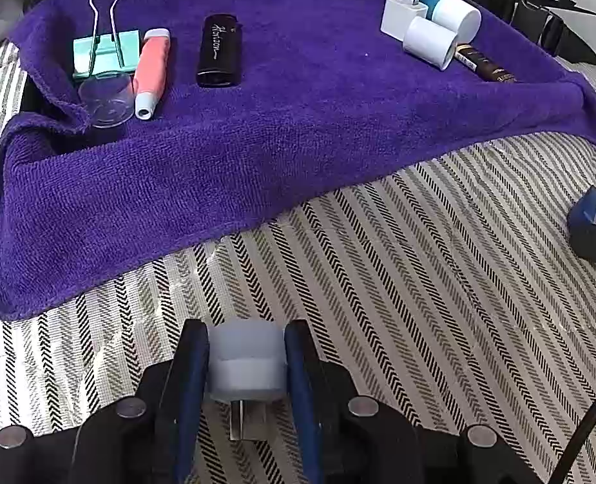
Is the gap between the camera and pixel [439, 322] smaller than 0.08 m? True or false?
false
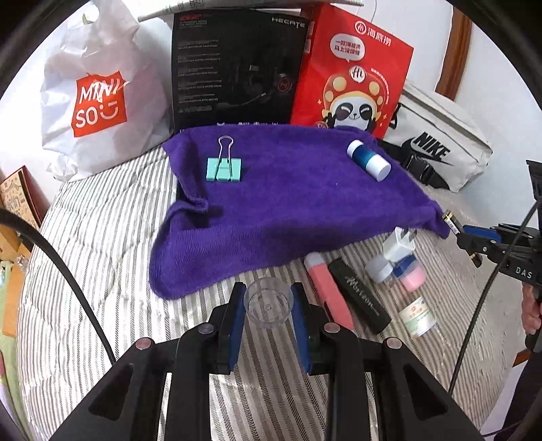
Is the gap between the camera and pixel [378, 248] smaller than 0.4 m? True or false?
true
